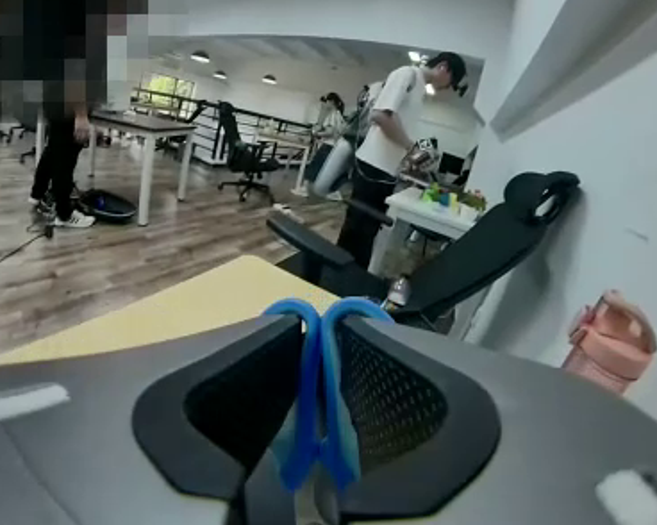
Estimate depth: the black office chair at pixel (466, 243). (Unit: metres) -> That's 0.829 metres.
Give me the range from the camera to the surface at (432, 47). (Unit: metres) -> It's roughly 1.973 metres from the lens.
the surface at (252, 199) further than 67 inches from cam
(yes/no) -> yes
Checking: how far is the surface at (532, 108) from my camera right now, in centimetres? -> Around 108.1 centimetres.
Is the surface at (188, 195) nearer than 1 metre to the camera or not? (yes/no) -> no
